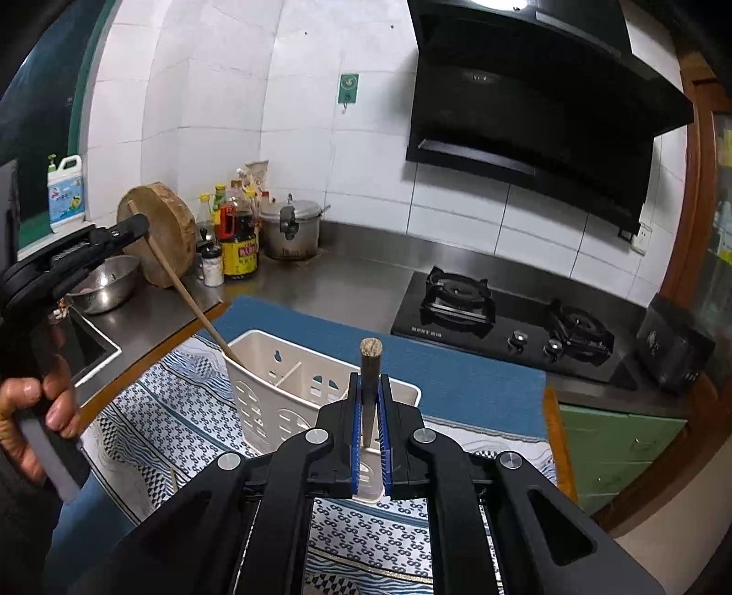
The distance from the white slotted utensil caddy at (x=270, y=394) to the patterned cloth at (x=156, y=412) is 25.6 cm.
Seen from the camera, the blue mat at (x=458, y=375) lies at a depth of 46.8 cm.
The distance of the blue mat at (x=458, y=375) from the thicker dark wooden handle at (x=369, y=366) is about 41.2 cm.
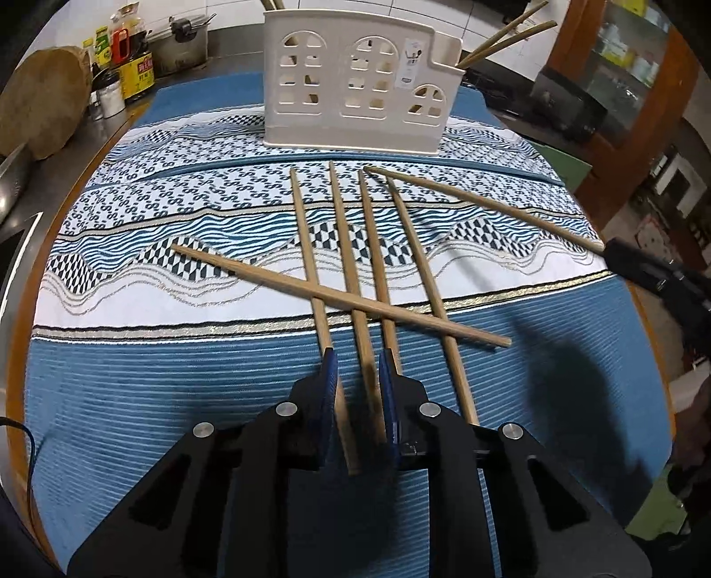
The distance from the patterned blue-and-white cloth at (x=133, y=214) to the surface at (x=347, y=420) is 23.9 cm.
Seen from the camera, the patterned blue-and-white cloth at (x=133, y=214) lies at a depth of 17.5 cm.
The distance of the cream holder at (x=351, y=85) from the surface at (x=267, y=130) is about 9.5 cm.
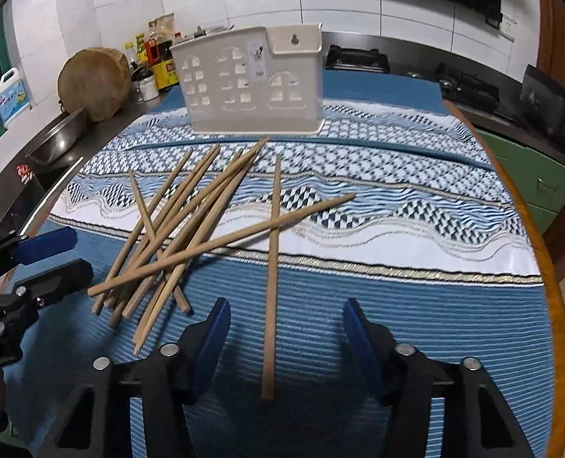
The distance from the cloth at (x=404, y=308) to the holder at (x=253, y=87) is 27.5 cm.
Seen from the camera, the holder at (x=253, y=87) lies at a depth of 25.4 cm.
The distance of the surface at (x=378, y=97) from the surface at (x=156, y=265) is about 44.9 cm.
